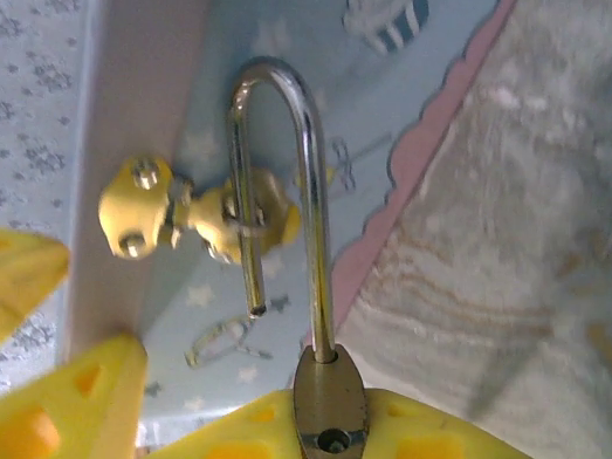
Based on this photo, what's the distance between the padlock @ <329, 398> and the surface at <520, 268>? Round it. approx. 0.04 m
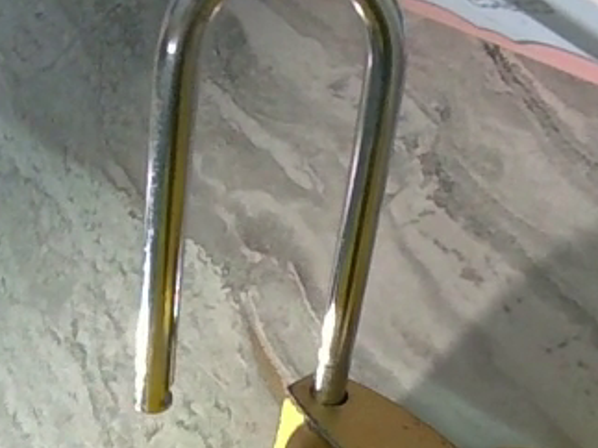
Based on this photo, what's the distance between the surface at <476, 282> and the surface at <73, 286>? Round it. approx. 0.07 m
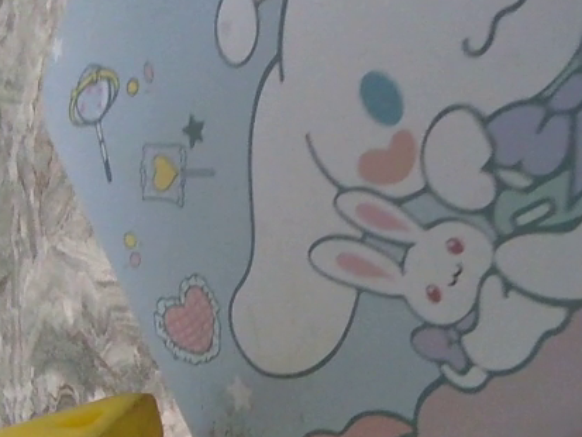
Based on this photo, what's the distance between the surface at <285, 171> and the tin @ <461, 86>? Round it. approx. 0.03 m
